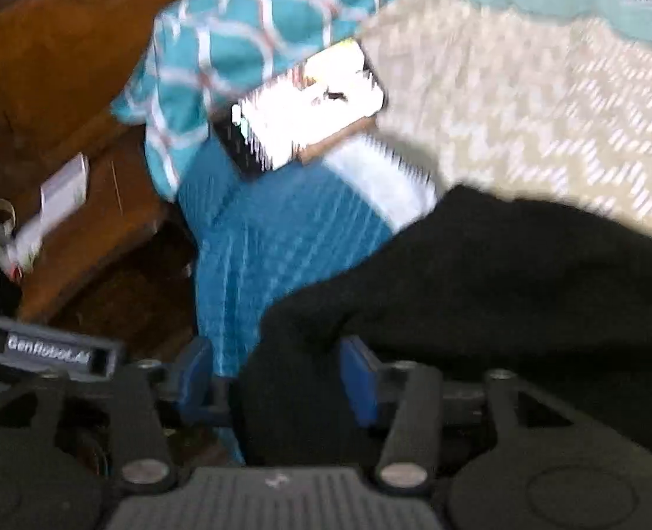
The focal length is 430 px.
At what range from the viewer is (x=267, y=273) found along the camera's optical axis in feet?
1.115

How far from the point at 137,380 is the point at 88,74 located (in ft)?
2.590

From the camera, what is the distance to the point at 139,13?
0.643m

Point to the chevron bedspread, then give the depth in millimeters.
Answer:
[577,99], 309 millimeters

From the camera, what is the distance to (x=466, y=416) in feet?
0.272

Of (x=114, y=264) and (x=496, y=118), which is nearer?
(x=496, y=118)

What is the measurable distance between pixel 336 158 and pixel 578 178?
0.723 ft

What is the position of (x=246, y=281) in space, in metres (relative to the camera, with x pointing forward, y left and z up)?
(0.348, 0.064, -0.013)

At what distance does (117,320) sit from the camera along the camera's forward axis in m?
0.691

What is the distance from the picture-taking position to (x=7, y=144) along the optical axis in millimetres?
641

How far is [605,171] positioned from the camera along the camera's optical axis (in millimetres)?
252

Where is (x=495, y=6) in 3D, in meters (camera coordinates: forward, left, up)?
(0.483, -0.239, 0.338)

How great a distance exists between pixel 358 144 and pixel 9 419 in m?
0.376

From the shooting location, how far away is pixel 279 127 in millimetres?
435

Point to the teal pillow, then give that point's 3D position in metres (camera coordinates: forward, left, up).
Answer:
[283,0], at (0.544, 0.051, 0.376)

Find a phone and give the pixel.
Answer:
(313, 105)

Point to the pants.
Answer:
[518, 288]

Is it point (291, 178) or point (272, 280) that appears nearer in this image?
point (272, 280)

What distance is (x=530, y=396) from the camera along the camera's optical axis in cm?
8.2

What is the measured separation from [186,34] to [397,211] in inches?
17.11
